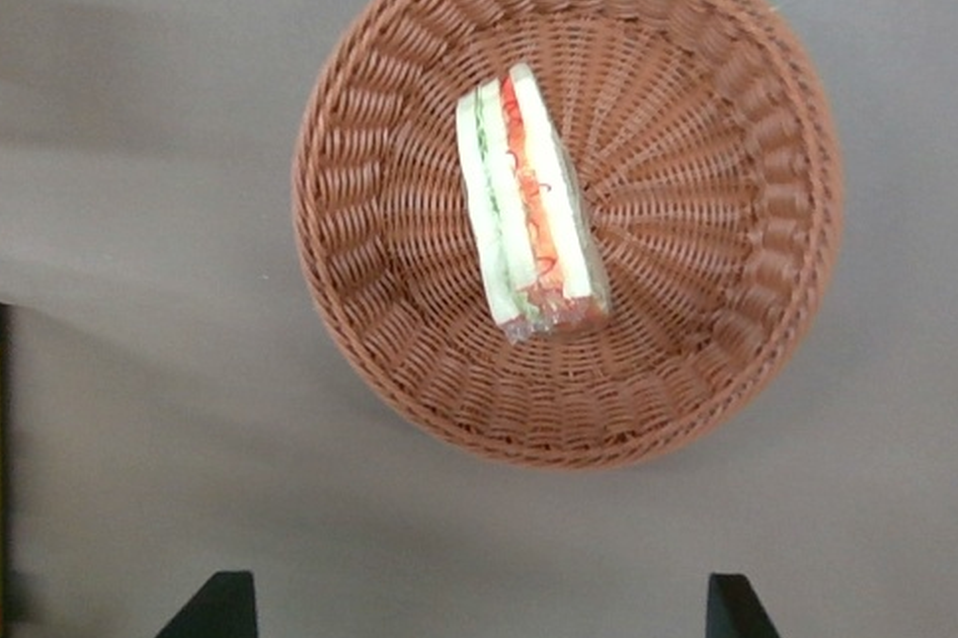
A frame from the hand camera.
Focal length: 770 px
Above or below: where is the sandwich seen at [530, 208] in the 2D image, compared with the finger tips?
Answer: Above
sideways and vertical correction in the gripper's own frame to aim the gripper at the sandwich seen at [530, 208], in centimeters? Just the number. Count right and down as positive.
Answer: [0.7, -7.9]
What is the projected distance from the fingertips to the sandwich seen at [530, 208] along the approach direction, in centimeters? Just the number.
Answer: 22.0
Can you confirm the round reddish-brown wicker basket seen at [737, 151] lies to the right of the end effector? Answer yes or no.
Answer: Yes
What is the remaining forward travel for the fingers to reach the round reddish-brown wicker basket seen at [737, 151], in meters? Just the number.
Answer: 0.297
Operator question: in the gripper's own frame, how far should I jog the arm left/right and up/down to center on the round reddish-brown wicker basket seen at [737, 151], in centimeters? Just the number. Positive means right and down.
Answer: [12.4, -11.2]
